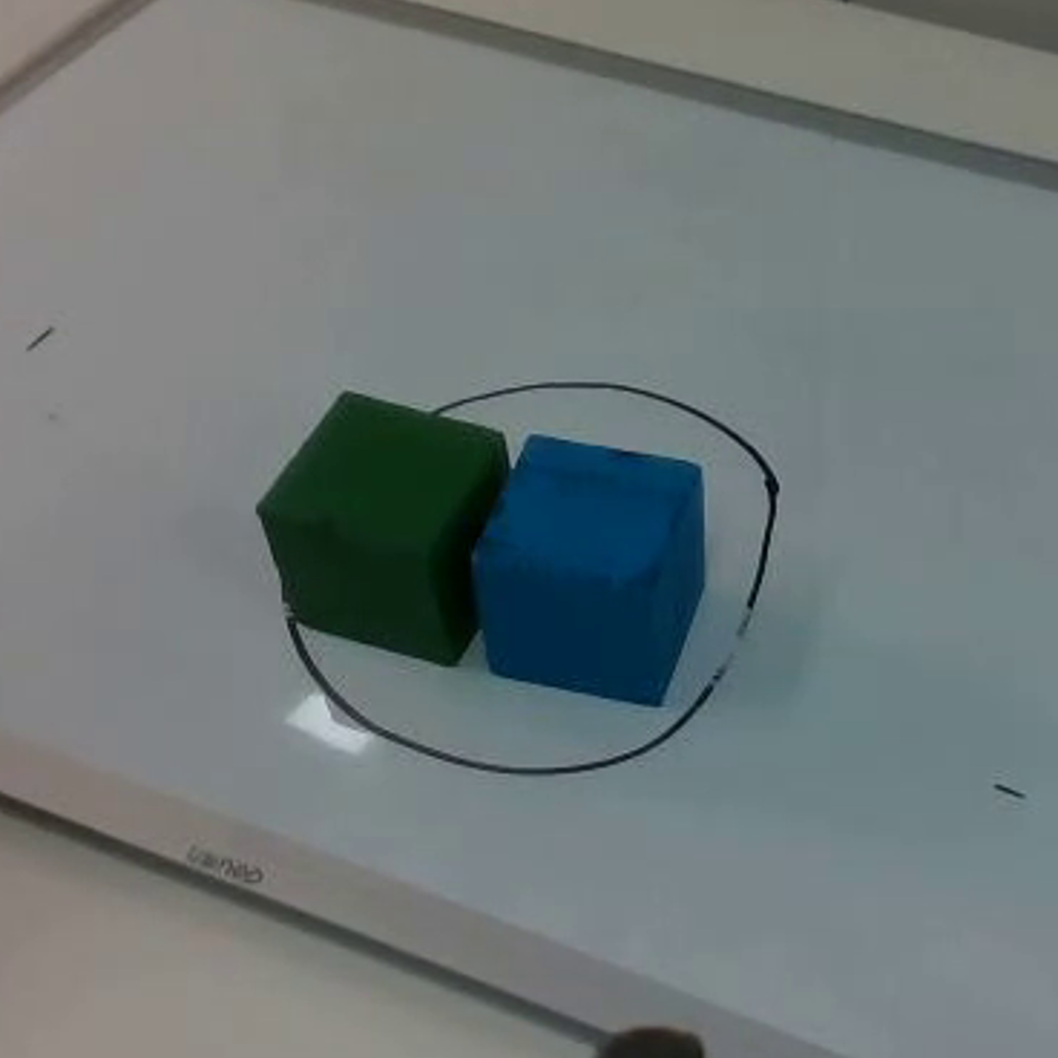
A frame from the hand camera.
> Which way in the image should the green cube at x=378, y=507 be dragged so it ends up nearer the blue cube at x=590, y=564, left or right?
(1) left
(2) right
(2)
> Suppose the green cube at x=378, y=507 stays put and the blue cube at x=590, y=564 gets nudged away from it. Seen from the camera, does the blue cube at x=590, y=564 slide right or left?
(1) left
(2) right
(2)
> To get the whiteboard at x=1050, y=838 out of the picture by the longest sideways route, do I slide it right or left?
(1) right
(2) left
(2)
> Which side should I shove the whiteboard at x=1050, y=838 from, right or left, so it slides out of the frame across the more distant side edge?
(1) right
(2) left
(1)
